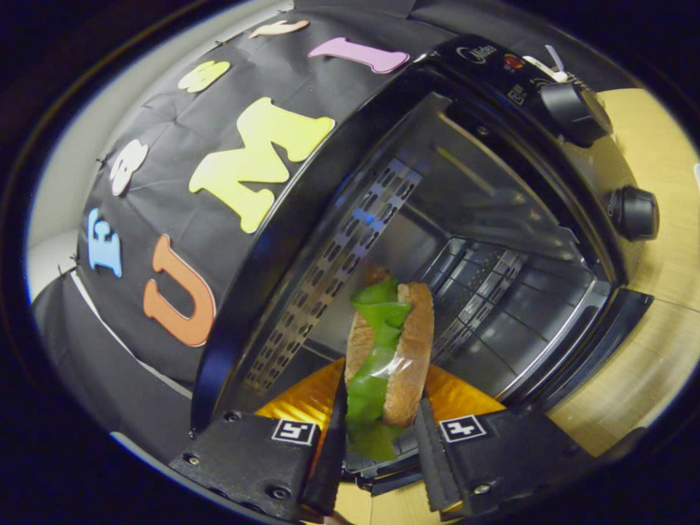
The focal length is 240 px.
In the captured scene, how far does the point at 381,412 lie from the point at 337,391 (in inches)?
0.92

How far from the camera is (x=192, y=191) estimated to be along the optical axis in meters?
0.512

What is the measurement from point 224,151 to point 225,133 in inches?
2.88

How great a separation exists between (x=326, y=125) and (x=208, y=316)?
0.632 meters

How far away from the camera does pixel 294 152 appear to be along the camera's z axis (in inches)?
19.51

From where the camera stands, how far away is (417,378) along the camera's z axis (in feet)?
0.276

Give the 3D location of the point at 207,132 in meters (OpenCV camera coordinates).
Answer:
(-0.430, -0.436, 0.493)

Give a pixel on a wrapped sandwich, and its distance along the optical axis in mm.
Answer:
[401, 343], 92 mm

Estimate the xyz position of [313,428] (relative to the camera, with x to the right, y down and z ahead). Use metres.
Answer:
(-0.014, 0.064, 0.061)

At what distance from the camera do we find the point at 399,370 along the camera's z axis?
3.42 inches

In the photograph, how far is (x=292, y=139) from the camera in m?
0.492

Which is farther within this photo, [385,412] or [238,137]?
[238,137]

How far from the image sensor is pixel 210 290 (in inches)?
20.84

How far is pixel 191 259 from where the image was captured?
1.720 ft

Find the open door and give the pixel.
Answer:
(598,343)

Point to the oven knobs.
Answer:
(631, 212)

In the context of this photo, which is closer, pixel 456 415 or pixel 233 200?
pixel 456 415

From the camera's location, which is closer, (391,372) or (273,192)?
(391,372)

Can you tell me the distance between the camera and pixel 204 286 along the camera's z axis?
1.734ft

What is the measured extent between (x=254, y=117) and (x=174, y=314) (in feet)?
2.198
